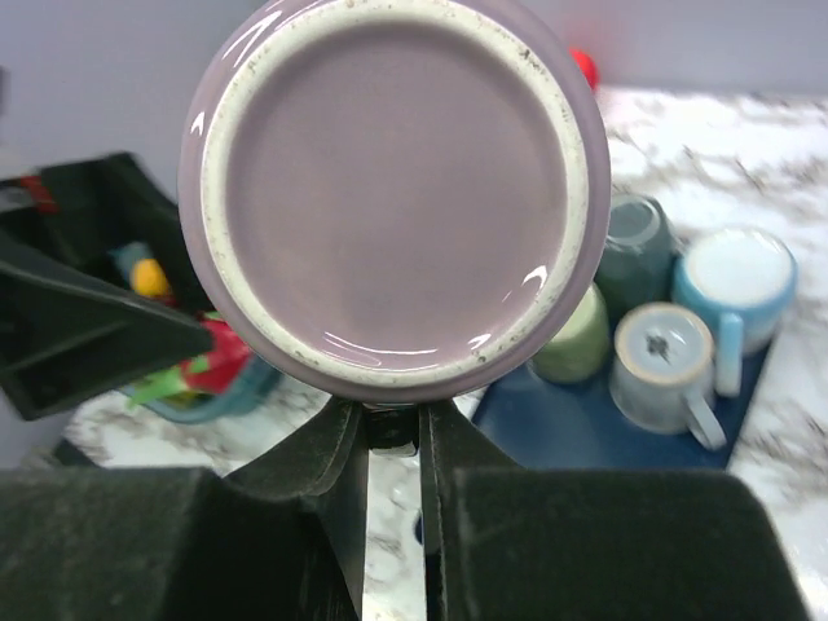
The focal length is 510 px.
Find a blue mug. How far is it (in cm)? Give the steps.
Position in the image: (734, 278)
Edge pixels: (675, 271), (774, 331)
Size in the image = √((774 - 675)² + (331 - 271)²) = 116 px
True size ≈ 9.1 cm
Depth = focal length × true size / size in the image = 510 × 9.1 / 116 = 40.0 cm
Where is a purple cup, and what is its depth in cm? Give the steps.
Position in the image: (395, 168)
Edge pixels: (180, 201), (608, 201)
Size in the image = 608 - 180 = 428 px
True size ≈ 7.8 cm
Depth = focal length × true size / size in the image = 510 × 7.8 / 428 = 9.3 cm
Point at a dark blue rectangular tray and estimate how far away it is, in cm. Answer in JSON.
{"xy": [550, 426], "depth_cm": 47.7}
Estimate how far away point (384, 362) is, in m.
0.10
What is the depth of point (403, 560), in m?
0.47
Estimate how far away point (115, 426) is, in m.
0.69
